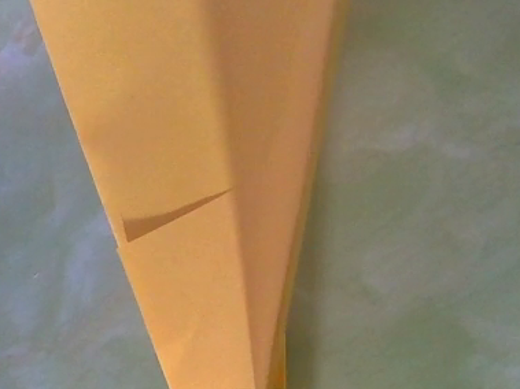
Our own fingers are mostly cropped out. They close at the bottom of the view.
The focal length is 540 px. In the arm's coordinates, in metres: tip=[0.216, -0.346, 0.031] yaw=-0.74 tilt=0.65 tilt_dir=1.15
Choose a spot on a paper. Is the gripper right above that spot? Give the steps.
Paper: at (188, 4)
Where the gripper would land: (276, 370)
Gap right in the picture ≈ -0.019 m
Gap up in the picture ≈ 0.079 m
Picture right, in the arm's axes = (cos(yaw), sin(yaw)) = (cos(-0.74), sin(-0.74)) = (0.738, -0.674)
Picture up, in the arm's axes = (-sin(yaw), cos(yaw)) = (0.674, 0.738)
Move = gap right × picture right + gap up × picture up = -0.019 × (0.738, -0.674) + 0.079 × (0.674, 0.738) = (0.039, 0.071) m
Target = tip + move = (0.216, -0.346) + (0.039, 0.071) = (0.255, -0.275) m
Length of the move = √(0.039² + 0.071²) = 0.081 m
Lined up (within 0.02 m)? 0.081 ≥ 0.02, so no
